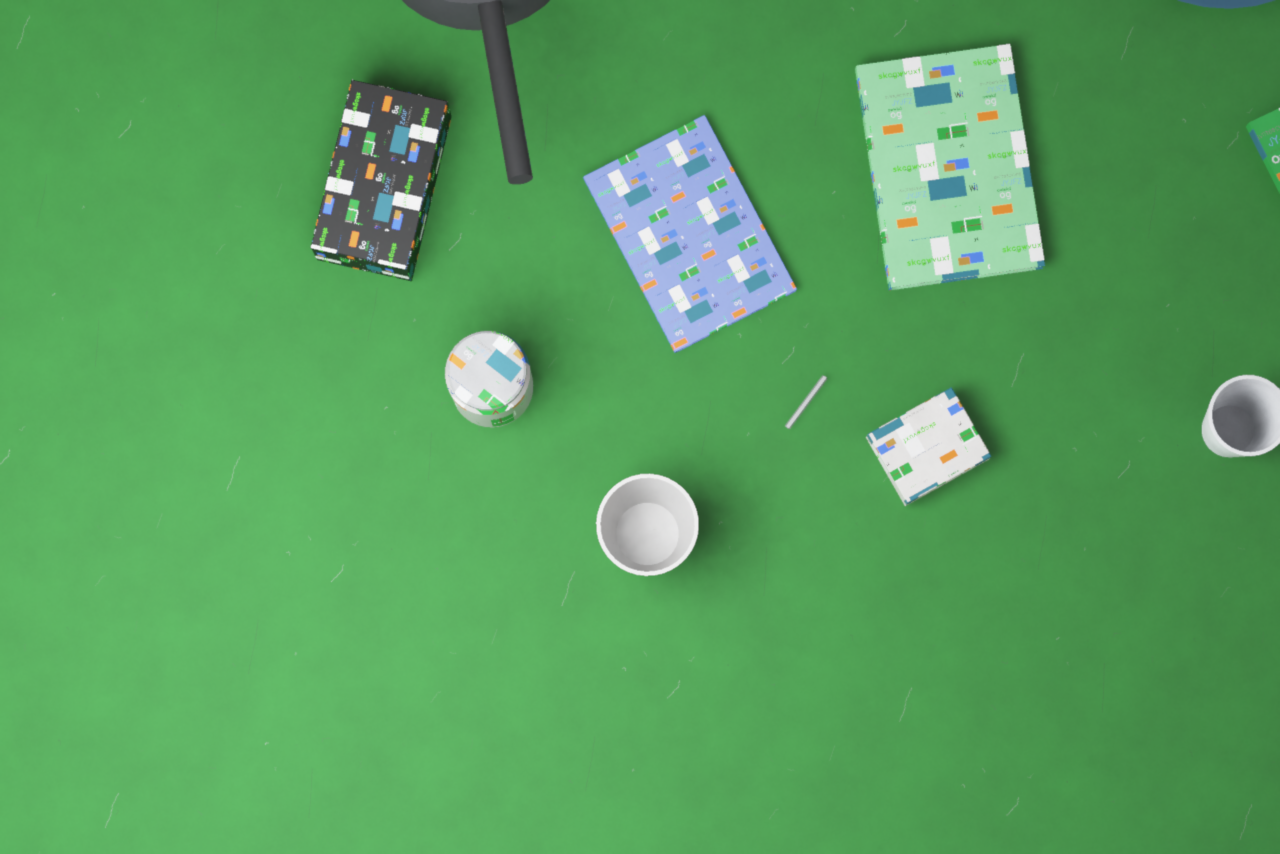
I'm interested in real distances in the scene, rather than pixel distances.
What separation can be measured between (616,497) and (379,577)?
232 millimetres

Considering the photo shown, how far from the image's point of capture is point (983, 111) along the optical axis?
3212 mm

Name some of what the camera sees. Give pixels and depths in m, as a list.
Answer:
- box (381, 180): 3.152 m
- book (689, 234): 3.206 m

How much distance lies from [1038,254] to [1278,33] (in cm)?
30.4

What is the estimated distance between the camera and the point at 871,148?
3208mm

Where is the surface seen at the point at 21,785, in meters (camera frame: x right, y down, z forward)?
(-0.548, 0.318, 3.156)

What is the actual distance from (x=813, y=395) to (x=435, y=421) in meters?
0.340

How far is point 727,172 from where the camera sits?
3213 millimetres

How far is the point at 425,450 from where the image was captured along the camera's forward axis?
3.192 metres

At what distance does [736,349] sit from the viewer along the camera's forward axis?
3203mm

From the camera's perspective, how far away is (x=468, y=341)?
3.089m

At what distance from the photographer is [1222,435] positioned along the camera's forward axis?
3.189m

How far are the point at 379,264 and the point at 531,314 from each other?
0.492ft

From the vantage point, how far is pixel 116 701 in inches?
124.60

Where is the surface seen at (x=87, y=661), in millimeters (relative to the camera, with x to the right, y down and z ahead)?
(-492, 209, 3169)
